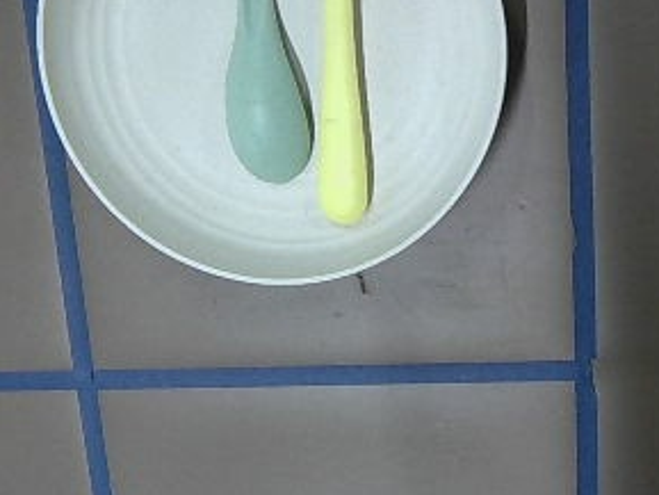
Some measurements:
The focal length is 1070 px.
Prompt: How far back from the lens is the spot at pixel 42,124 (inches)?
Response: 20.3 in

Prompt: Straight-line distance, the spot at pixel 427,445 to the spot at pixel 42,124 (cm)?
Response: 23.4 cm

